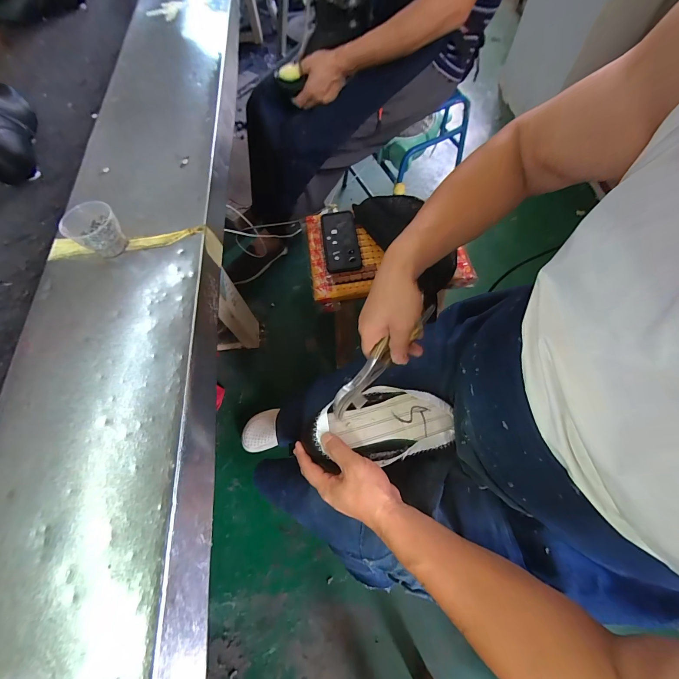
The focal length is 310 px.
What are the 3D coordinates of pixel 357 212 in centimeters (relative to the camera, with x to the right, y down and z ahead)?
(4.4, -30.6, 74.8)

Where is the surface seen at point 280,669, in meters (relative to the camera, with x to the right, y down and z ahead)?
(-0.149, 0.834, 0.788)

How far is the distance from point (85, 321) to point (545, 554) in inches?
24.03

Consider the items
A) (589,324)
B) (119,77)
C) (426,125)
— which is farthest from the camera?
(426,125)

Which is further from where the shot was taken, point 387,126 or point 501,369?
point 387,126

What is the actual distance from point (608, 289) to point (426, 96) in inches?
32.25

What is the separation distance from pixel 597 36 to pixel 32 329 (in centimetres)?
176.8

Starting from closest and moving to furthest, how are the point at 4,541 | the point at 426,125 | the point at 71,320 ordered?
the point at 4,541, the point at 71,320, the point at 426,125

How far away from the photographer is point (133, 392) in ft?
1.185

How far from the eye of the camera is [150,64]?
0.589 meters

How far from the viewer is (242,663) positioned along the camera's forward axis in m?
0.793

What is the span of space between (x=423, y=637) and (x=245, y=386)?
905mm

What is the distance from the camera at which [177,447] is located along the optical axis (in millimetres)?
334

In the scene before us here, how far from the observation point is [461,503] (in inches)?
15.79

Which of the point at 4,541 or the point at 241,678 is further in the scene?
the point at 241,678

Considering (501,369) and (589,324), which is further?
(501,369)

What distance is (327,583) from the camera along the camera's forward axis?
84.8cm

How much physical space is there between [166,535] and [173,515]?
0.055 feet

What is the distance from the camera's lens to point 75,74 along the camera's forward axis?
720 millimetres

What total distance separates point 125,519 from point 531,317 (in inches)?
18.09

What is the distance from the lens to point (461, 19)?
65.1 cm

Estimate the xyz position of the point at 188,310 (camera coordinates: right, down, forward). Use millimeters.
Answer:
(-191, -37, 394)

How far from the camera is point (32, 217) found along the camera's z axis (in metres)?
0.526
